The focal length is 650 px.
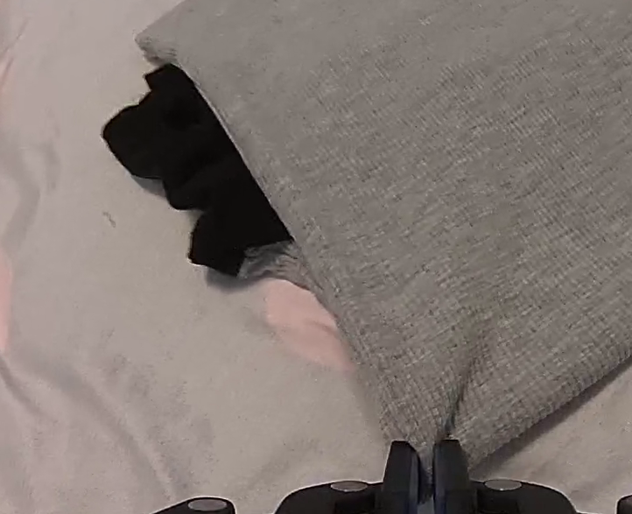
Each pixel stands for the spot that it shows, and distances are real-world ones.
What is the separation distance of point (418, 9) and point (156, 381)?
179 millimetres

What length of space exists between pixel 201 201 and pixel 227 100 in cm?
4.5

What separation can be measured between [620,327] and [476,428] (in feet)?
0.18

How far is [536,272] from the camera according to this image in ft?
0.63

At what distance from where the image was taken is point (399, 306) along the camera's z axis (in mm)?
193

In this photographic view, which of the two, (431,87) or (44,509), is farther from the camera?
(431,87)

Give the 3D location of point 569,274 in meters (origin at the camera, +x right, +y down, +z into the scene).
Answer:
(0.078, 0.005, 0.189)

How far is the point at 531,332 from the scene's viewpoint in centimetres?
18.3

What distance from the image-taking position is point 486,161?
0.21 metres

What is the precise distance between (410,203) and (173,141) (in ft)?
0.33

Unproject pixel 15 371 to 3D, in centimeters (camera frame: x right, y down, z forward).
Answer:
(-11.9, 4.2, 23.1)

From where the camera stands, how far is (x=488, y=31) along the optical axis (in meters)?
0.24

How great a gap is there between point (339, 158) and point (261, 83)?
2.06 inches

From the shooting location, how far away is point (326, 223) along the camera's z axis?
213 mm

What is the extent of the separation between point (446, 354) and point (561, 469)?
48mm

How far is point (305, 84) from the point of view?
0.802 ft

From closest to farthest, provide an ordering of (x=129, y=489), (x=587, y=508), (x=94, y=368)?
(x=587, y=508)
(x=129, y=489)
(x=94, y=368)

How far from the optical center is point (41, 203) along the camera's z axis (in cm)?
27.2

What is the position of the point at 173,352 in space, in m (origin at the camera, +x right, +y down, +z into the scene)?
(-0.049, 0.032, 0.217)

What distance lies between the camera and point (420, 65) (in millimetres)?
238

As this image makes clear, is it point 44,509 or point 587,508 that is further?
point 44,509

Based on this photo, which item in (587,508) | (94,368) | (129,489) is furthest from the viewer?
(94,368)

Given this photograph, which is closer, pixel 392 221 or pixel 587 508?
pixel 587 508
